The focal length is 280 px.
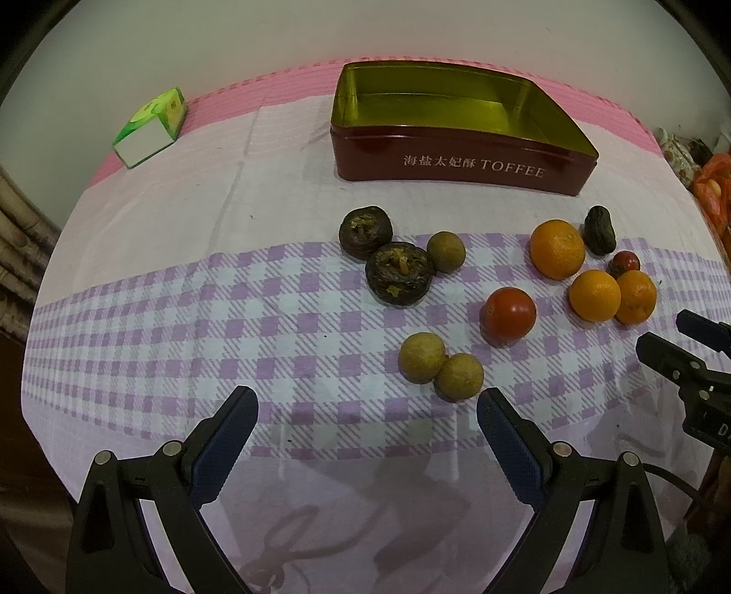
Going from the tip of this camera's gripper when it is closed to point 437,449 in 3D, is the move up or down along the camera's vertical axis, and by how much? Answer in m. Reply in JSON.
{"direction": "down", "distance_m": 0.039}

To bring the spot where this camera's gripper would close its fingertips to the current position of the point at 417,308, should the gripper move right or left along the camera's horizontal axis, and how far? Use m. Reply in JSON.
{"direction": "right", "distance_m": 0.029}

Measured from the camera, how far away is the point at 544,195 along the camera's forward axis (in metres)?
0.201

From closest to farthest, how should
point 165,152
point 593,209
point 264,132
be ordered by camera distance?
point 593,209 < point 264,132 < point 165,152

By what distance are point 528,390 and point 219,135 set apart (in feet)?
1.430

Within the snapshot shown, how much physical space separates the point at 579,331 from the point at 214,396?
241 mm

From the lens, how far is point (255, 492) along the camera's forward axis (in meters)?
0.126

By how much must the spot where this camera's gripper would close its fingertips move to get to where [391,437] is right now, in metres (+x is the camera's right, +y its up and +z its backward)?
(0.012, -0.032, -0.006)

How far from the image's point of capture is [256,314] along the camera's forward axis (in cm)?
17.0

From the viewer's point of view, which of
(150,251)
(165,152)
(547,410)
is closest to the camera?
(547,410)

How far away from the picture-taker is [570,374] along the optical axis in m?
0.140

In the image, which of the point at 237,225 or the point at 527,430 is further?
the point at 237,225

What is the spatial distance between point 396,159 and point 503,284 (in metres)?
0.122

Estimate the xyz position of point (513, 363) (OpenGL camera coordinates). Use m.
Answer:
(0.085, -0.031, -0.147)

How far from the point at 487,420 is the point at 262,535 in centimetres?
14.1

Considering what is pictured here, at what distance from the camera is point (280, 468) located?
0.433 ft

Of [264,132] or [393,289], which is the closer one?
[393,289]

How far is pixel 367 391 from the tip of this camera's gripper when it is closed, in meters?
0.019

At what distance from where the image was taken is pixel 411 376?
0.141 metres

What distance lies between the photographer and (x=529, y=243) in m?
0.180

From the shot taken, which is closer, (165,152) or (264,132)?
(264,132)

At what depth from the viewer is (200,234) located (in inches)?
8.10

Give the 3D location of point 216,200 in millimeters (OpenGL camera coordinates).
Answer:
(-143, 103, -223)

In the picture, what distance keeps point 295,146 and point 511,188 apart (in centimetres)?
21.3

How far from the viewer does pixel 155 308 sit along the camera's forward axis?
179 mm

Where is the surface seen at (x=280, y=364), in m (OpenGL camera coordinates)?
(-0.051, -0.032, -0.156)

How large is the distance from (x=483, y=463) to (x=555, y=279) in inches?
5.14
